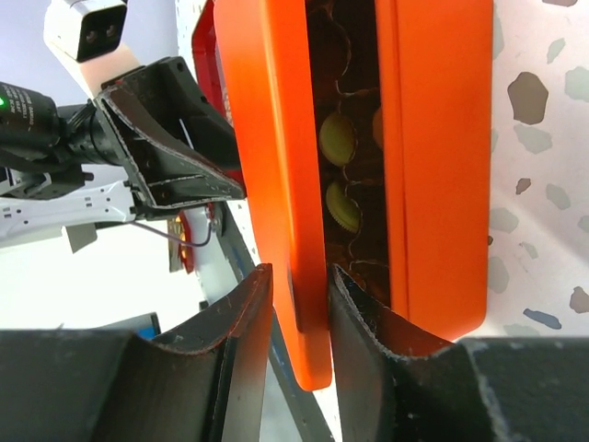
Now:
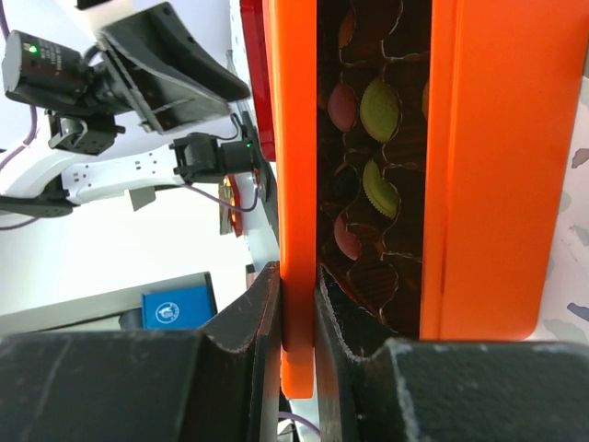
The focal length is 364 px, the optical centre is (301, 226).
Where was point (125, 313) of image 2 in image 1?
hidden
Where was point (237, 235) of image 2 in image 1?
[188, 271]
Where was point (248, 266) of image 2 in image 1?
[201, 303]
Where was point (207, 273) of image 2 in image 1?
[153, 315]
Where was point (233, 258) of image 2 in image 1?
[183, 295]
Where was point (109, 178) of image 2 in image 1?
[49, 217]
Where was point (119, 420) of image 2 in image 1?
on the gripper
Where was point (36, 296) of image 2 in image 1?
out of view
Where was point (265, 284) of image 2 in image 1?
on the gripper
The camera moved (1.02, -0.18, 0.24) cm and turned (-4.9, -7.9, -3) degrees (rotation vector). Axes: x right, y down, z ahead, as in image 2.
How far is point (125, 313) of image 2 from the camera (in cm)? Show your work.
In image 1: hidden, so can't triangulate
Depth by eye ≈ 268.7 cm
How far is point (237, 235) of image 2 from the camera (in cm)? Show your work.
In image 1: (188, 271)
Lens distortion: small
Without the rotation = (188, 271) rotated by (4.9, 7.9, 3) degrees = (240, 234)
Parallax in x = 240 - 237 = 3 px, too small to triangulate
Depth by eye ≈ 124.5 cm
